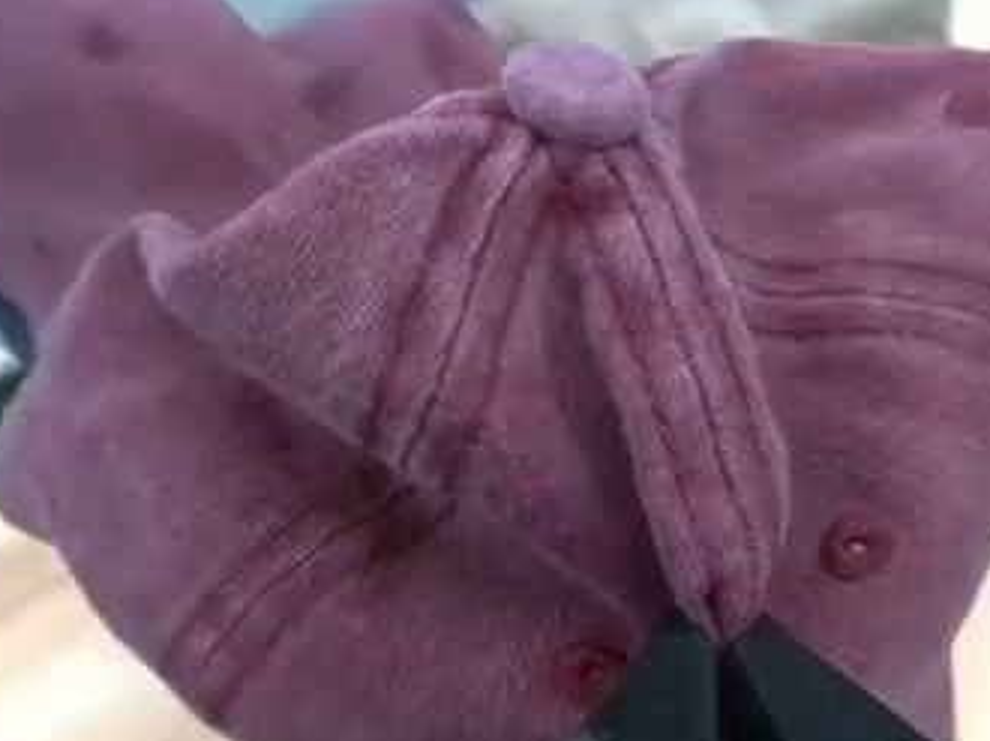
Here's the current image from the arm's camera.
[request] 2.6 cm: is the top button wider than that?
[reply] no
